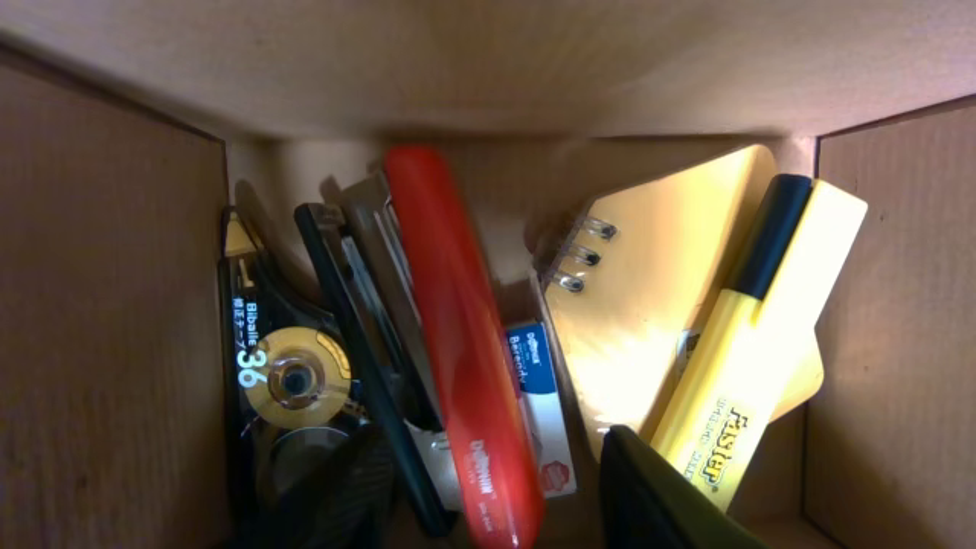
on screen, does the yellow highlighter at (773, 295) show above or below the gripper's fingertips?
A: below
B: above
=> B
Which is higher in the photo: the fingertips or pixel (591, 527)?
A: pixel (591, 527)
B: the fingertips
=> B
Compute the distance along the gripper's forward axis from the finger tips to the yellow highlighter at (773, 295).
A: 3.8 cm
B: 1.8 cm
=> A
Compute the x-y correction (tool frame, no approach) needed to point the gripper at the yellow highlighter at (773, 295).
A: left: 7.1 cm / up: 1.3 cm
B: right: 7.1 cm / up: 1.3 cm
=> B
